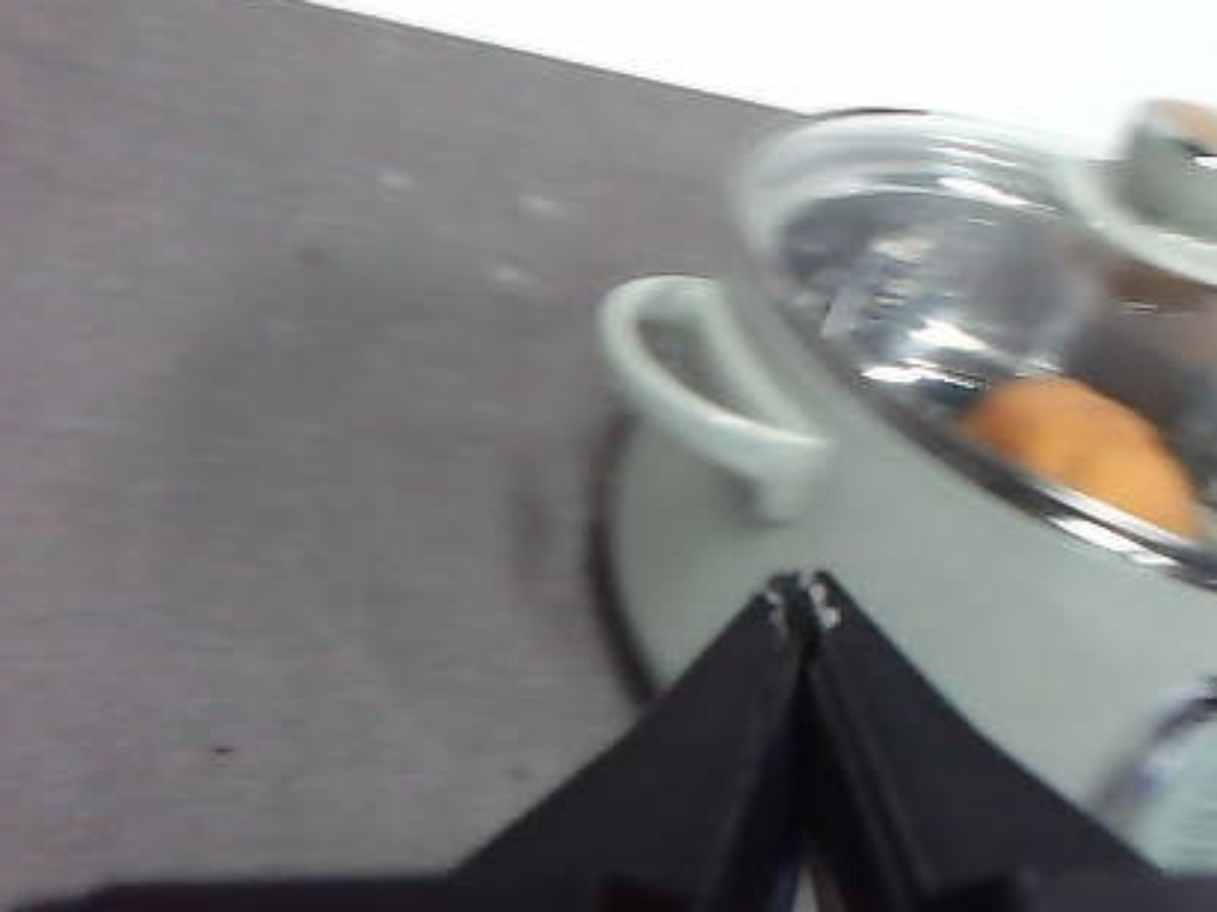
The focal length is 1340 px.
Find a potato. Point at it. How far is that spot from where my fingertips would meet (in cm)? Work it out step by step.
Where the fingertips would meet: pixel (800, 616), depth ≈ 13.3 cm
Potato: pixel (1085, 454), depth ≈ 36.8 cm
Forward = object depth − fingertip depth = 36.8 − 13.3 = 23.5 cm
Right of the fingertips ≈ 7.8 cm
Down from the fingertips ≈ 0.3 cm
Straight-line distance = √(forward² + right² + down²) = √(23.5² + 7.8² + 0.3²) = 24.8 cm
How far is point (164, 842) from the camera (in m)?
0.305
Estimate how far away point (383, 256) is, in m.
0.549
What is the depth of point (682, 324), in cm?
34.7
